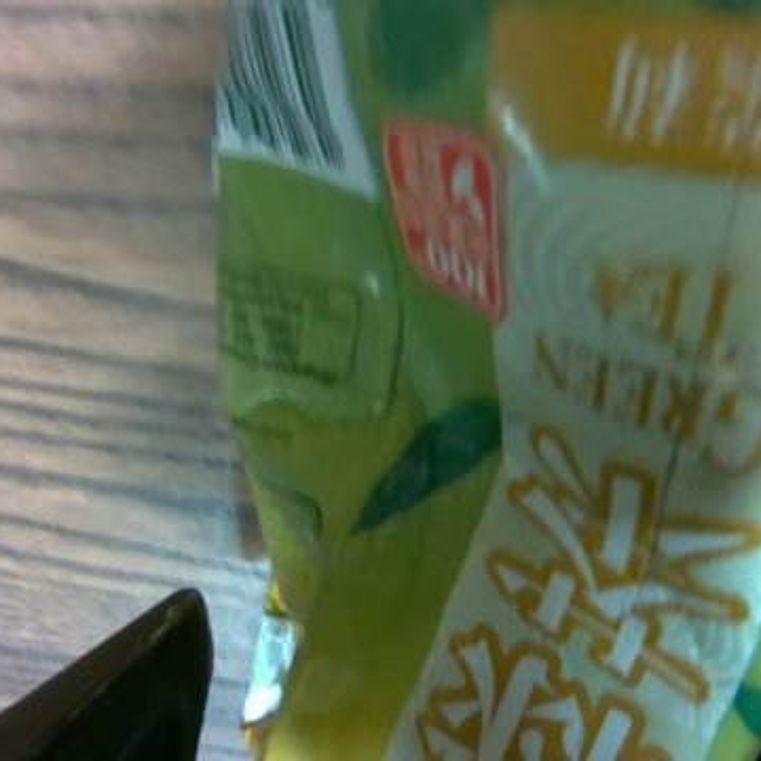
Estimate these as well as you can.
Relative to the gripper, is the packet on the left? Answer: No.
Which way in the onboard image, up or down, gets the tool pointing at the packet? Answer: up
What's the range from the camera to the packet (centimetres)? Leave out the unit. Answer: 5.8
